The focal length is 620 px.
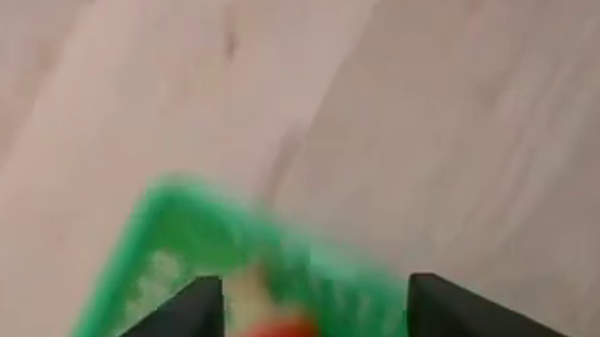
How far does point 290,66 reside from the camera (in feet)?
0.669

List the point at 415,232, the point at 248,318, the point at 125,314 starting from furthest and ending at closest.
1. the point at 415,232
2. the point at 248,318
3. the point at 125,314

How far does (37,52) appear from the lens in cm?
21.8

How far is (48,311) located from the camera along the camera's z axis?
0.197m

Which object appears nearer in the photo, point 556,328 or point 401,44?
point 556,328

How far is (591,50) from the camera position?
0.193m

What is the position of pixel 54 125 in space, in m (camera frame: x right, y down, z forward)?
(-0.085, -0.015, 0.211)

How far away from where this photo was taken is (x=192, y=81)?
0.681 feet

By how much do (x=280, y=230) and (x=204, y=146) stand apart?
0.124 feet

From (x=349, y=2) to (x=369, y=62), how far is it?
0.071 feet

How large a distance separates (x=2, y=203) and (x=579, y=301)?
0.185 metres

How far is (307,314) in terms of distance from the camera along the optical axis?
176mm

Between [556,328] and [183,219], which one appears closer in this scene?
[183,219]

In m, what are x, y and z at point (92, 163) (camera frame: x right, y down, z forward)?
(-0.070, -0.002, 0.206)

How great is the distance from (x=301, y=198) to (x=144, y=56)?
74 millimetres

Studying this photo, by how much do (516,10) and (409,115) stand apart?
4.6 cm

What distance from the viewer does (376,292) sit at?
18.3 centimetres

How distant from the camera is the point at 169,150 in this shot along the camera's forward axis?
203 mm

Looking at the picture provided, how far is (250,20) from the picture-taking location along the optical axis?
209 mm

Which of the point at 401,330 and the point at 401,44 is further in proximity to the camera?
the point at 401,44

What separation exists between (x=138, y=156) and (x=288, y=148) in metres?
0.050

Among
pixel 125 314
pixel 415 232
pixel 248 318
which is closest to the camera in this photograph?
pixel 125 314

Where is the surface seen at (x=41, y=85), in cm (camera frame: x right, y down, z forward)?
(-9.2, -2.9, 21.5)
